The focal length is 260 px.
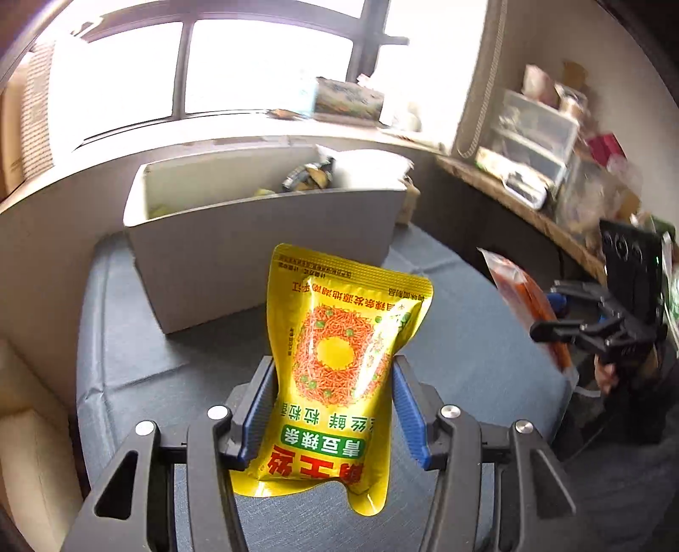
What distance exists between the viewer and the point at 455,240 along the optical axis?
1.136 meters

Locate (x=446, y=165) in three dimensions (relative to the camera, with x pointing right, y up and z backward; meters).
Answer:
(0.335, 0.387, -0.663)

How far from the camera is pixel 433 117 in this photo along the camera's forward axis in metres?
0.693

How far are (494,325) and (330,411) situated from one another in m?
0.352

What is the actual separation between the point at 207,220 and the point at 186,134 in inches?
18.66

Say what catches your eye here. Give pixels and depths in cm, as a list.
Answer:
- yellow snack pouch (340, 361): 10.8 cm
- blue-grey table (467, 348): 30.6 cm
- white cardboard box (263, 242): 24.7 cm

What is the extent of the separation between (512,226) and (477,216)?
19.5 centimetres

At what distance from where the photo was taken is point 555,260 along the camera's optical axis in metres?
0.782

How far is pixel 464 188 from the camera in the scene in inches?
35.66

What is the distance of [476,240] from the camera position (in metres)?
1.143

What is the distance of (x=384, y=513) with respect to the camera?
6.11 inches

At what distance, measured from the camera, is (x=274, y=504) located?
5.91 inches

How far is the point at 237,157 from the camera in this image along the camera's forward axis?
0.351m

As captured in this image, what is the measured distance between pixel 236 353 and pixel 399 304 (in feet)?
0.629

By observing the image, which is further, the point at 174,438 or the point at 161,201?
the point at 161,201

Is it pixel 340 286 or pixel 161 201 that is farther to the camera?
pixel 161 201

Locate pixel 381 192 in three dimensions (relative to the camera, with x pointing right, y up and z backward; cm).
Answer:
(5.5, 12.2, -29.1)

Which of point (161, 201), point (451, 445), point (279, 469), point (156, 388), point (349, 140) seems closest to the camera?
point (451, 445)
